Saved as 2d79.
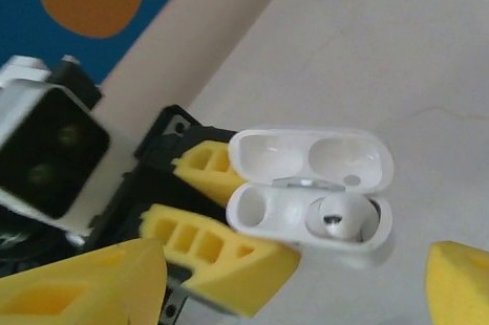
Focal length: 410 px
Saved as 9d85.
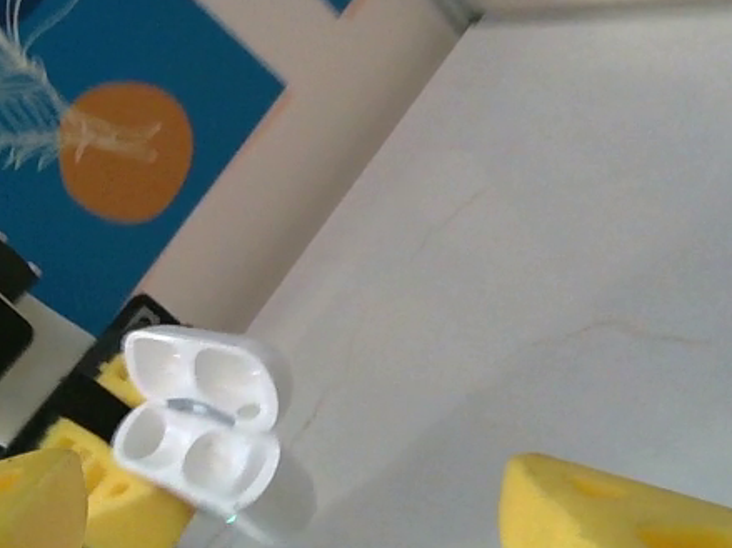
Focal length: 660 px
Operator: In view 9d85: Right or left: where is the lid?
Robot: Left
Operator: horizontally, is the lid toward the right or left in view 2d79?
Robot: Right
